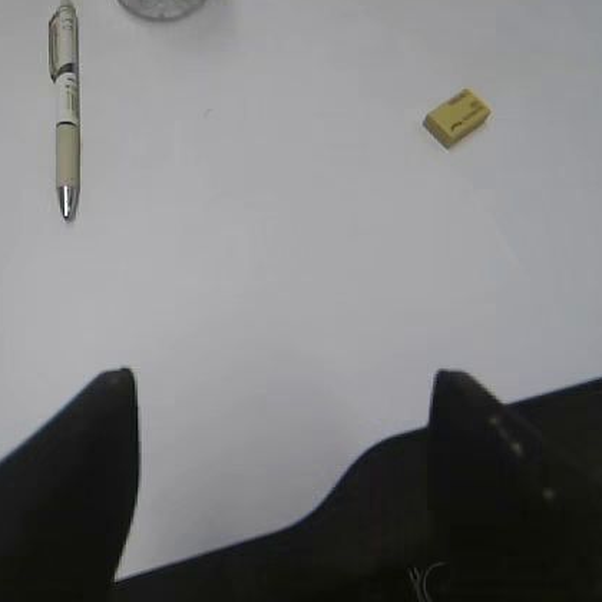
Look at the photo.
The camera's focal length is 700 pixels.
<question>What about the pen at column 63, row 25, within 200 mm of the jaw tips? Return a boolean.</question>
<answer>False</answer>
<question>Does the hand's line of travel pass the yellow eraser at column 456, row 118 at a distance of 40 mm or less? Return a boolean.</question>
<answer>False</answer>
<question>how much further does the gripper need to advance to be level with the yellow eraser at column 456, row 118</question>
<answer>~12 in</answer>
